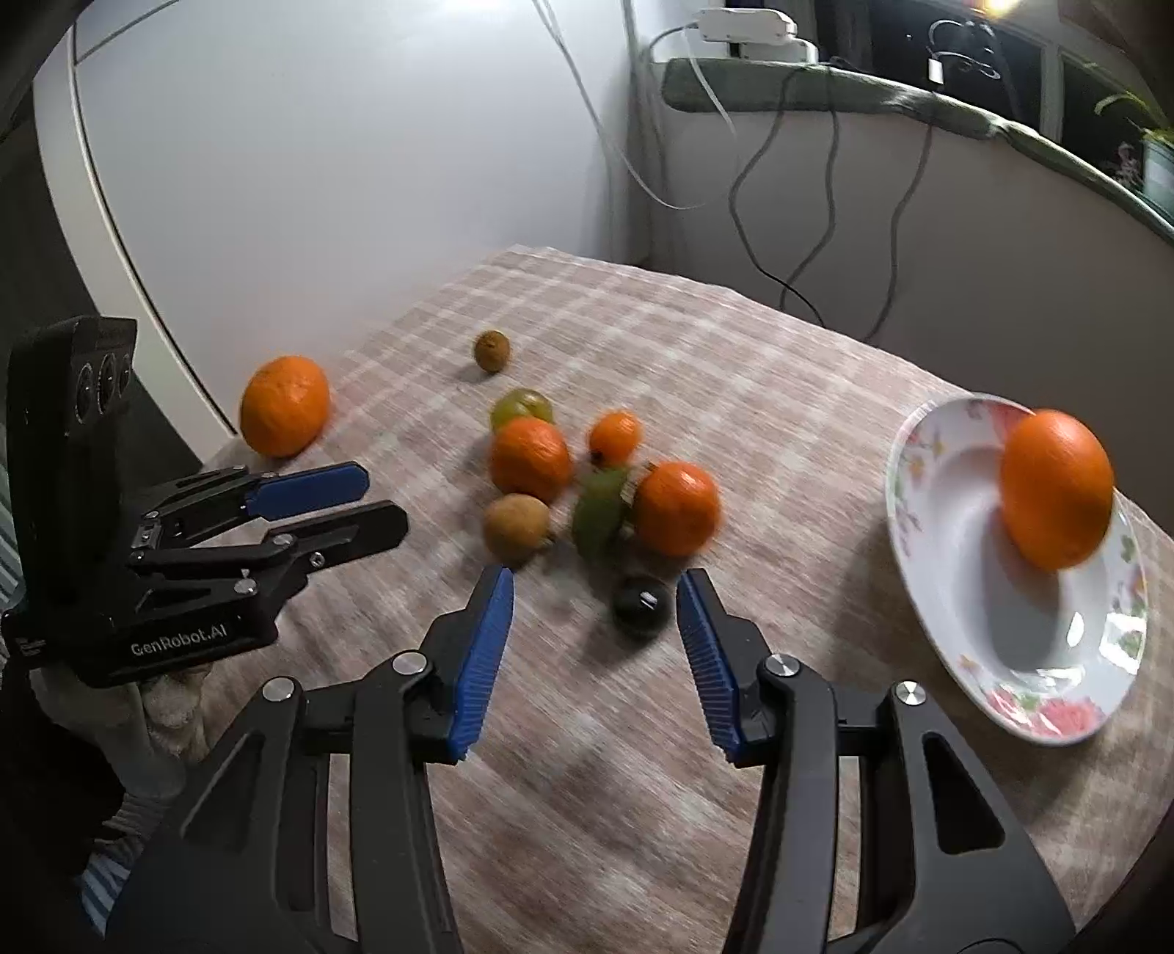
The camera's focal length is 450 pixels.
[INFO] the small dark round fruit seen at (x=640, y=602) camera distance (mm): 153
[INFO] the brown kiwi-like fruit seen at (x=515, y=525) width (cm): 3
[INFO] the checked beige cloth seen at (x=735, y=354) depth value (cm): 27
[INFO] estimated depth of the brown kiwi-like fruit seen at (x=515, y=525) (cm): 18
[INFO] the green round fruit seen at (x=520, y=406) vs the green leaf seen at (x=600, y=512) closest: green leaf
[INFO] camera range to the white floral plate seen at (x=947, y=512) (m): 0.16
